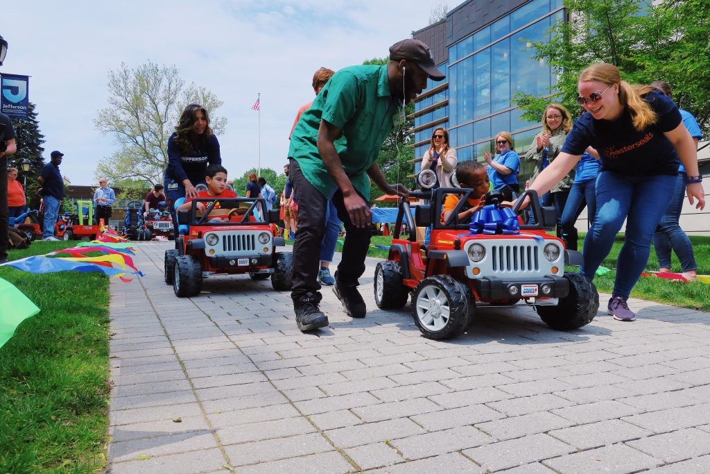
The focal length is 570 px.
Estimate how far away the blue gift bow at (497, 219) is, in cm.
392.8
